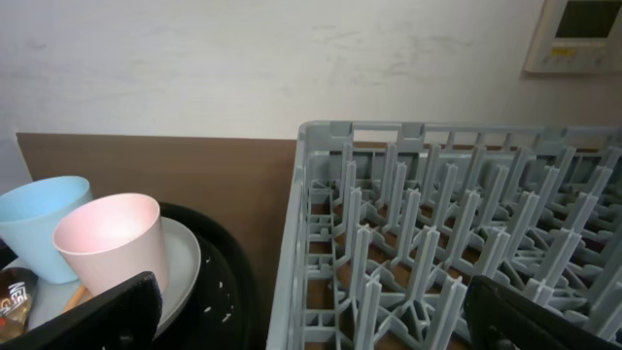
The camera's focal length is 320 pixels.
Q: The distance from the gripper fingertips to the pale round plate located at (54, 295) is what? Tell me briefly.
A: About 31.2 centimeters from the pale round plate.
